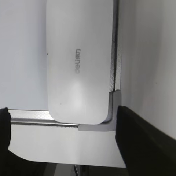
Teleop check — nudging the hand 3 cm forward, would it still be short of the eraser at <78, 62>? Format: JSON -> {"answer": true}
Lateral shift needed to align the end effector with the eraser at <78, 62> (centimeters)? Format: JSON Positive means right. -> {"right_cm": 1.7}
